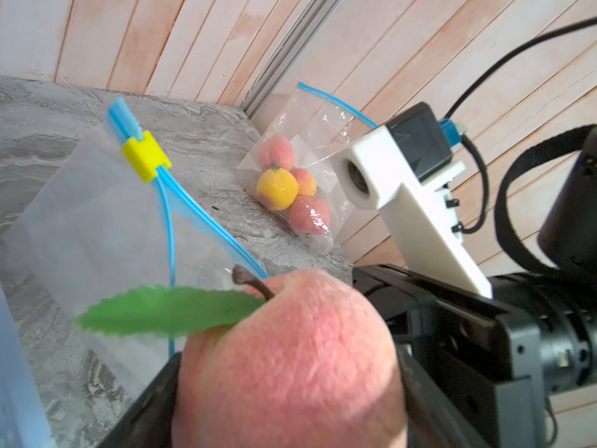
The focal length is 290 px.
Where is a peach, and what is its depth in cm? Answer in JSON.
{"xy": [291, 379], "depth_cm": 6.9}
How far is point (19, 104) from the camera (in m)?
0.337
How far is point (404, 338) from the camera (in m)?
0.123
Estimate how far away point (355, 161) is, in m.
0.129
